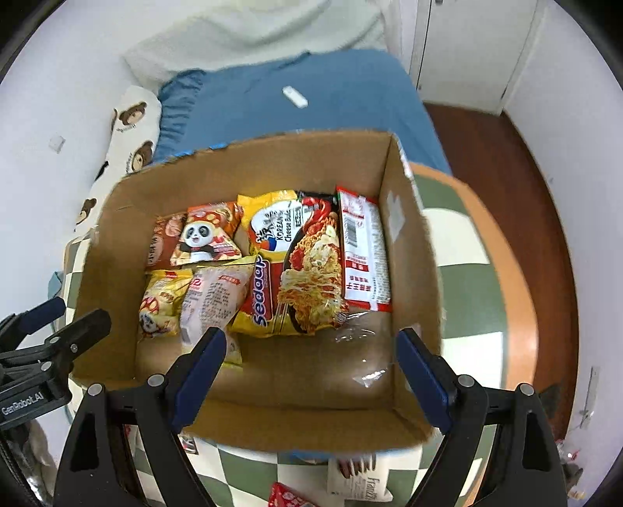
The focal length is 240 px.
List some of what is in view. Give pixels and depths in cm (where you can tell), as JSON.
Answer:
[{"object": "red pack", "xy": [288, 497]}, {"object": "white pack", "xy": [358, 476]}, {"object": "red-and-white pack", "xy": [362, 249], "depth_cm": 23.6}, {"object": "open cardboard box", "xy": [405, 273], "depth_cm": 19.3}]

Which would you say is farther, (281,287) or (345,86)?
(345,86)

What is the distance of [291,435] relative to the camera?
135 mm

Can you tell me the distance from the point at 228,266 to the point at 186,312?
64 mm

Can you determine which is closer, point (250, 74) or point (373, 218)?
point (373, 218)

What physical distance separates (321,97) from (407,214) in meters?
0.88

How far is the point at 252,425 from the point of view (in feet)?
0.50

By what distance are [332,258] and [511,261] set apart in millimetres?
212

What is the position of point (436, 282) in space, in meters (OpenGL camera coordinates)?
(0.079, -0.012, -0.136)

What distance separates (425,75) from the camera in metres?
1.09

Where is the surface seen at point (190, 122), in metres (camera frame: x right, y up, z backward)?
(-0.548, 0.645, -0.863)

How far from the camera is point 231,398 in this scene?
0.712 feet

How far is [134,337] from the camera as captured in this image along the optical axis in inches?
9.80

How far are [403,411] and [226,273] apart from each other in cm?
20.6

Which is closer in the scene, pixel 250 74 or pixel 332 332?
pixel 332 332

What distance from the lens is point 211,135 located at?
0.82 m

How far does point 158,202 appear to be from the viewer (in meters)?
0.28

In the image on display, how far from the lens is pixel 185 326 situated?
208 millimetres
